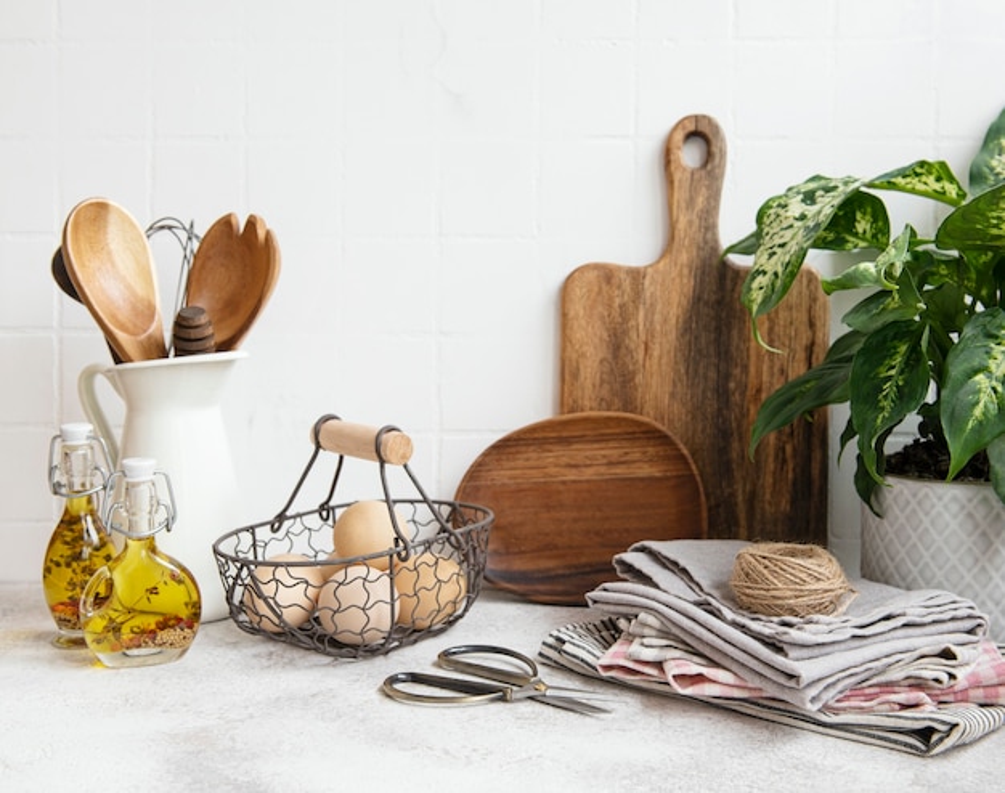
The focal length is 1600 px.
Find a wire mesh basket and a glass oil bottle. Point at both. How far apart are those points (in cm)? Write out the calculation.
Wire mesh basket: at (355, 557), depth ≈ 97.2 cm
Glass oil bottle: at (74, 527), depth ≈ 103.6 cm
Gap in the image plane ≈ 18.8 cm
Depth gap = 103.6 - 97.2 = 6.4 cm
Total distance = √(gap in the image plane² + depth gap²) = √(18.8² + 6.4²) = 19.9 cm
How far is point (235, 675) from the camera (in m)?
0.979
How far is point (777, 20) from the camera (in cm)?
115.9
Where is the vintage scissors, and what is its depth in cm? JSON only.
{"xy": [479, 691], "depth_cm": 93.0}
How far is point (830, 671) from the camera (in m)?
0.879
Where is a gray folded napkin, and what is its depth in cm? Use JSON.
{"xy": [784, 639], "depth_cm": 89.1}
